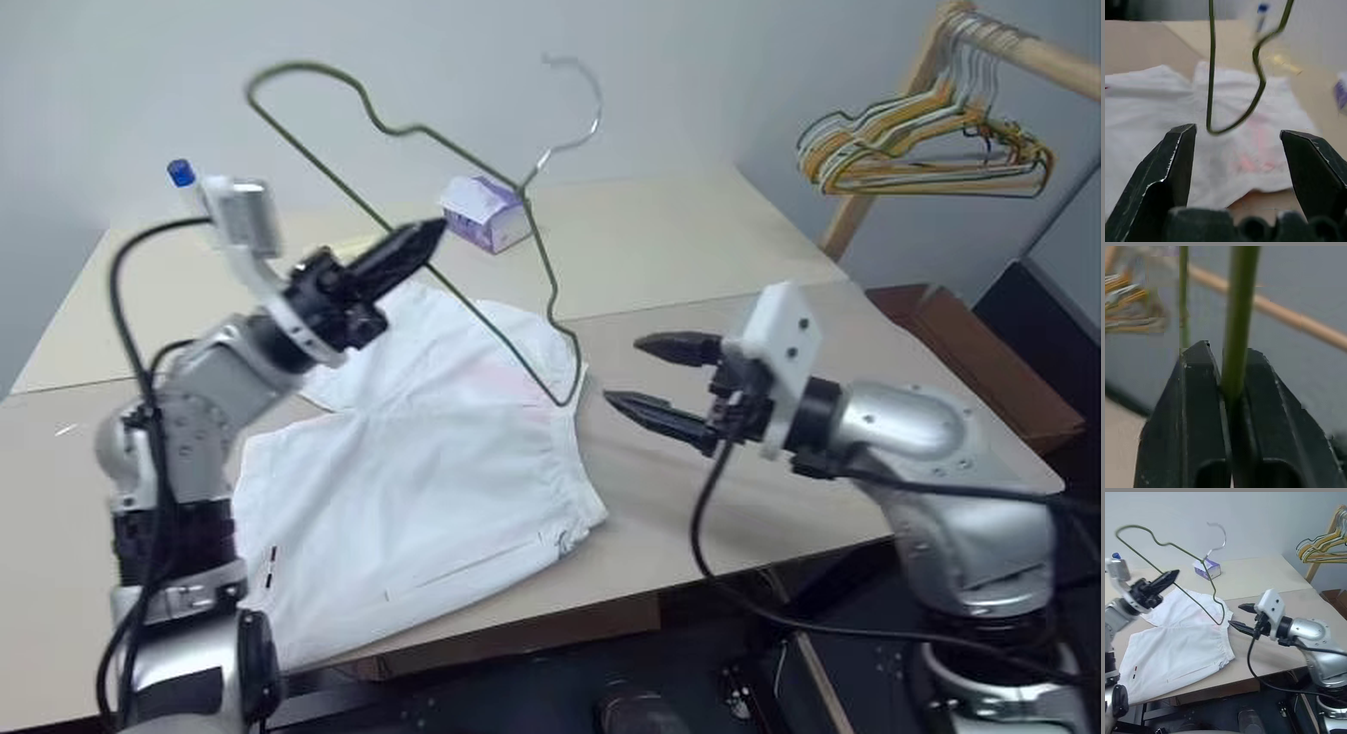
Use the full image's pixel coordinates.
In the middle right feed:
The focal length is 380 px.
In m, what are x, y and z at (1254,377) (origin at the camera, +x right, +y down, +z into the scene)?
(0.005, 0.002, 0.076)

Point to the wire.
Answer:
[1251, 247]

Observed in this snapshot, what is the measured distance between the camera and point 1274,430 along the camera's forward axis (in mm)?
67

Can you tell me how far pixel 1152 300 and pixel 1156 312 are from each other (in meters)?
0.038

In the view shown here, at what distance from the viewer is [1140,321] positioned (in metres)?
0.793

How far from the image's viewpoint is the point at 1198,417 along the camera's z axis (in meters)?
0.067

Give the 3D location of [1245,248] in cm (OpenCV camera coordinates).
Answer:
(0.3, -1.9, 6.0)

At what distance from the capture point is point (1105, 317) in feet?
2.155

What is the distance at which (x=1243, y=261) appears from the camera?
2.42 inches

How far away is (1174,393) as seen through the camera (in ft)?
0.241

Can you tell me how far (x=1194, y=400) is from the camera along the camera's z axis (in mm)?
70

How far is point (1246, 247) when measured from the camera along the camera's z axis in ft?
0.197

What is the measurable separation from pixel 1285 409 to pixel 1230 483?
0.017 metres
